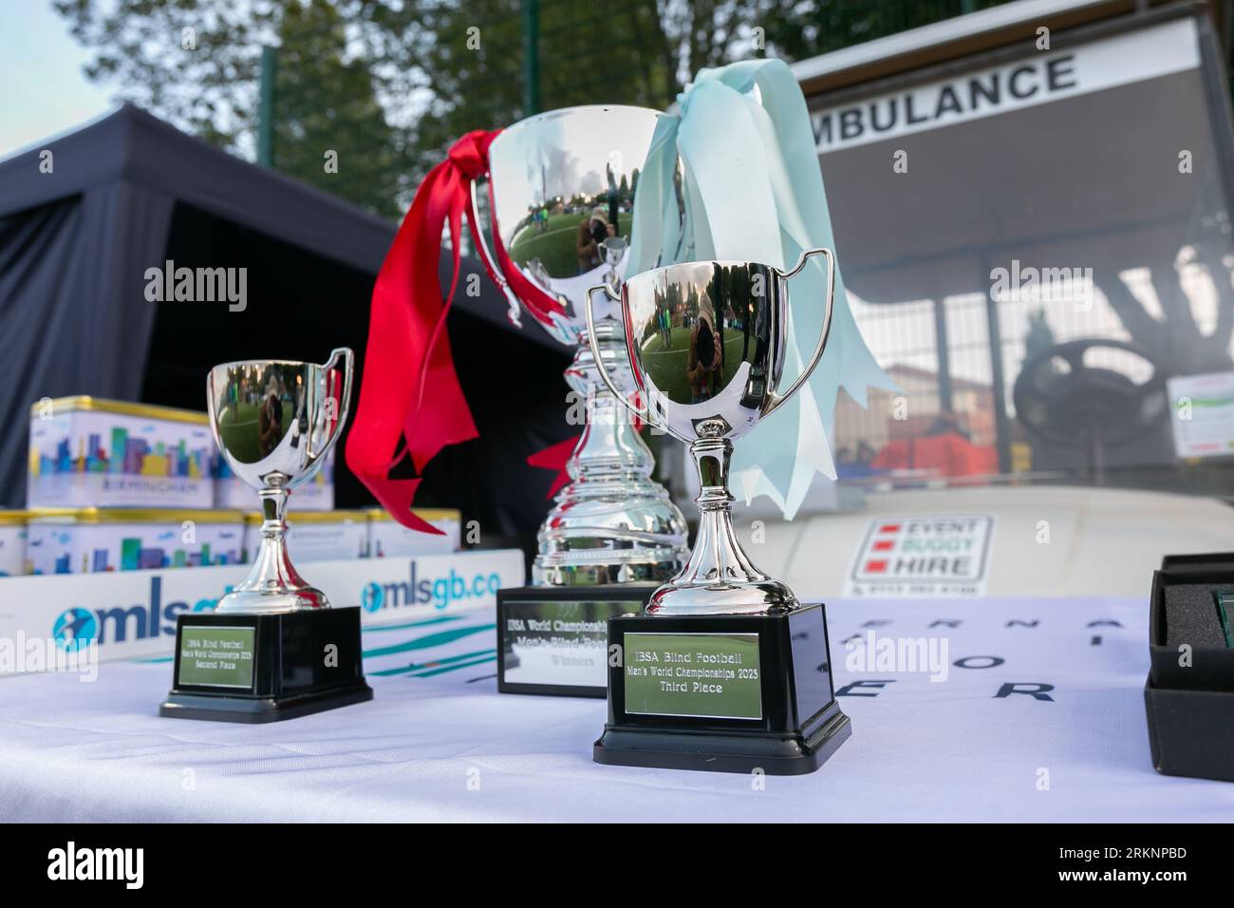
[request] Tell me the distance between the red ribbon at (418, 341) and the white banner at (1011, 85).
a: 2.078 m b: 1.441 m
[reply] b
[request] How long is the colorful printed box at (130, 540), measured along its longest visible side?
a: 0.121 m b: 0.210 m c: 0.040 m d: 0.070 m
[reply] b
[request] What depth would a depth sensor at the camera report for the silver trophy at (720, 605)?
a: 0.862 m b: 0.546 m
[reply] b
